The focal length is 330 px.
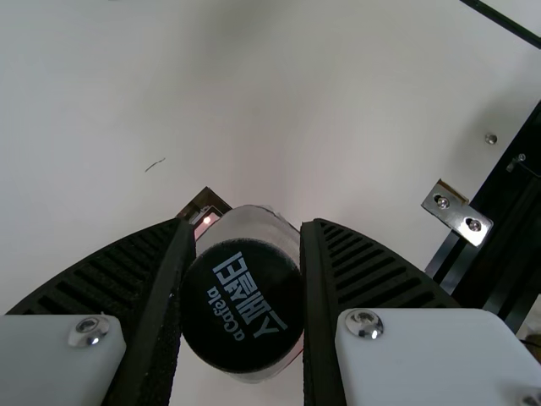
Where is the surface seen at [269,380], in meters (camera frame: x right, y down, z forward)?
(-0.001, 0.165, 0.296)

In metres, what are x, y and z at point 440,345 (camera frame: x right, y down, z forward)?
(0.033, 0.029, 0.063)

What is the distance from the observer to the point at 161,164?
0.346m

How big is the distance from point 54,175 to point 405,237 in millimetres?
367

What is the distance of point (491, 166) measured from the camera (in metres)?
0.357

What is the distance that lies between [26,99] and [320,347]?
1.398ft

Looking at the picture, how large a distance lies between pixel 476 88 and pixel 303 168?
229mm

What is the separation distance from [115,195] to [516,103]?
1.503ft

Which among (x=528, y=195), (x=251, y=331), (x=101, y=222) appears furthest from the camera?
(x=528, y=195)

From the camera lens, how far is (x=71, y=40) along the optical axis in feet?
1.250

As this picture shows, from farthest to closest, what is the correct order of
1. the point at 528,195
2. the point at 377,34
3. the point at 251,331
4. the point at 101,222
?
the point at 377,34, the point at 528,195, the point at 101,222, the point at 251,331

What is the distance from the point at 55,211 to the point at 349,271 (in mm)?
337

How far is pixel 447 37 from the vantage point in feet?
1.307

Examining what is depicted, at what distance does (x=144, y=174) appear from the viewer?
0.343m

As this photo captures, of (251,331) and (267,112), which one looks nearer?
(251,331)

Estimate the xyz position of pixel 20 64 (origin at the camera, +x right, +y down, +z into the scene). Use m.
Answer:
(-0.284, -0.151, 0.370)

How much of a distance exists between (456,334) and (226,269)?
6.2 cm

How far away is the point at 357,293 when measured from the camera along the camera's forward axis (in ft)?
0.281

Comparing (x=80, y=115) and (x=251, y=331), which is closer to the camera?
(x=251, y=331)

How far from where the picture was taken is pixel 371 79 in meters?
0.380

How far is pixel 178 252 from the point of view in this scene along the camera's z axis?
0.343 ft

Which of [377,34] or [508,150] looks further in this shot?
[377,34]

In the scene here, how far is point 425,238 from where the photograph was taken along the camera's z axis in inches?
13.18
